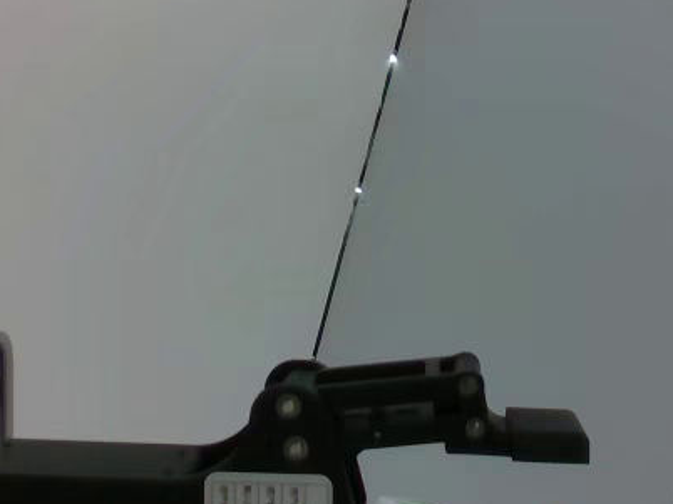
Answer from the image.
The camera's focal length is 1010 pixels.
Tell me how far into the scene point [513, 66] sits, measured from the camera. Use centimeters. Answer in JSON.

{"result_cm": 78.4}

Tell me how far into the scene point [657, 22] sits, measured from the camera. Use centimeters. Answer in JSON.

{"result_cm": 67.3}

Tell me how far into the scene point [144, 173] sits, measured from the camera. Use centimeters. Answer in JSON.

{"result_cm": 80.8}

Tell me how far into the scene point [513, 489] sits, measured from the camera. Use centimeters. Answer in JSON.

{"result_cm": 66.4}

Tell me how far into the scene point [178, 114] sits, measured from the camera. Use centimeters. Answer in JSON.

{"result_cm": 82.0}

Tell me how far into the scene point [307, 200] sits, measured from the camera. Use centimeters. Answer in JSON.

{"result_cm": 88.4}

